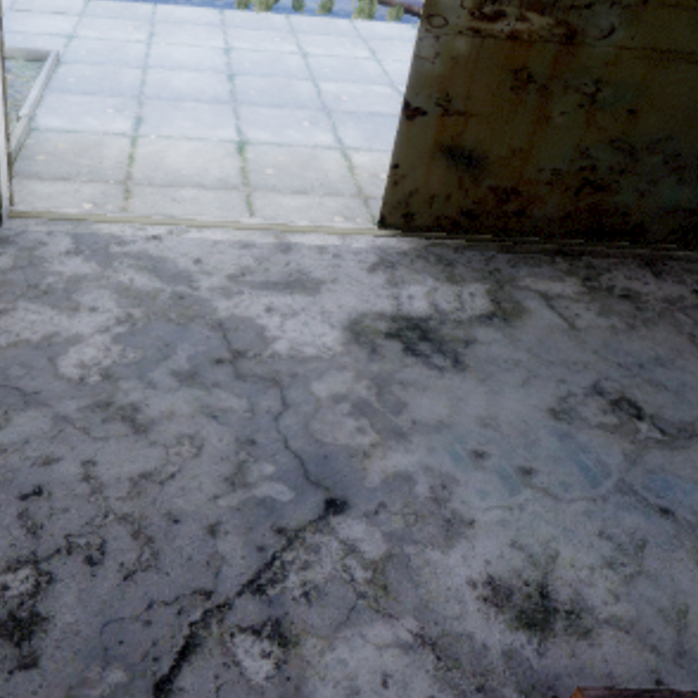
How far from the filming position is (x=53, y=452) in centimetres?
361

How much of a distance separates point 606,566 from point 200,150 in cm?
471

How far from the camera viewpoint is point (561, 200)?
5940mm

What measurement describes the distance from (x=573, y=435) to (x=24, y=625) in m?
2.88

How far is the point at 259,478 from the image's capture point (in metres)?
3.75

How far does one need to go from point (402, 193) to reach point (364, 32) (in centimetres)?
619

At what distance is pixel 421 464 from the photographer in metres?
4.03

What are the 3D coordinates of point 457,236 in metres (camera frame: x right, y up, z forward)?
(0.80, 0.90, 5.94)

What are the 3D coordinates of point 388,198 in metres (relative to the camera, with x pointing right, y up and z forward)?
(0.27, 1.15, 5.65)

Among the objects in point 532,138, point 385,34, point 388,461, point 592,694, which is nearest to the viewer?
point 592,694

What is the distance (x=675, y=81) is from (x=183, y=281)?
3.71 meters

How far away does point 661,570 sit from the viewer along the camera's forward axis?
3.82 m

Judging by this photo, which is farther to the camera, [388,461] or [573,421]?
[573,421]

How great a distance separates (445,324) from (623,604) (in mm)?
1924

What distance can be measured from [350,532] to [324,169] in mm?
4007

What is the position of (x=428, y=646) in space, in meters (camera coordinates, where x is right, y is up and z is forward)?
(0.28, -1.12, 3.28)

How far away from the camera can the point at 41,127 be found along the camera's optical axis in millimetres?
6564

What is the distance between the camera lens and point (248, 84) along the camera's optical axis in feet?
27.2

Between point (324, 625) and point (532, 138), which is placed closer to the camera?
point (324, 625)

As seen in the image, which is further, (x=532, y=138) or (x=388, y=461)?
(x=532, y=138)

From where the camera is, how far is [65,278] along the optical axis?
4665 millimetres

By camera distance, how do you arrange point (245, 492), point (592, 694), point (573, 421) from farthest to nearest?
point (573, 421) → point (245, 492) → point (592, 694)

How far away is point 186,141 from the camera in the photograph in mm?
6809
